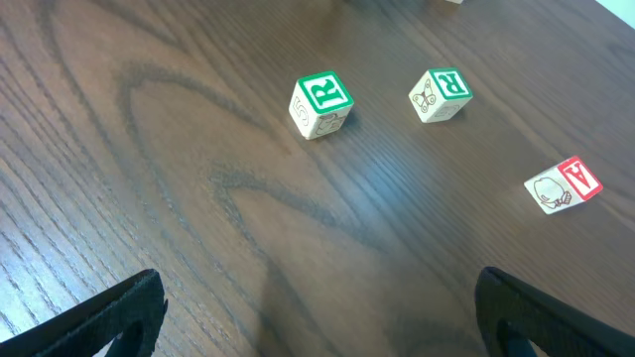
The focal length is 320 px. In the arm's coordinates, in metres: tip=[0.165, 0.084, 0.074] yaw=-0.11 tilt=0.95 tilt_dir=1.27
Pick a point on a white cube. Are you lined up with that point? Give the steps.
White cube: pixel (563, 187)
Going straight down, the gripper lands at: (273, 318)
Gap right in the picture ≈ 0.201 m
Gap up in the picture ≈ 0.090 m
Picture right, in the arm's axes = (cos(yaw), sin(yaw)) = (cos(-0.11), sin(-0.11)) = (0.994, -0.110)
Picture up, in the arm's axes = (-sin(yaw), cos(yaw)) = (0.110, 0.994)
Move = gap right × picture right + gap up × picture up = 0.201 × (0.994, -0.110) + 0.090 × (0.110, 0.994) = (0.210, 0.067) m
Goal = tip + move = (0.165, 0.084) + (0.210, 0.067) = (0.375, 0.151) m
Distance to move = √(0.210² + 0.067²) = 0.220 m
Lined up (within 0.02 m)? 0.220 ≥ 0.02, so no
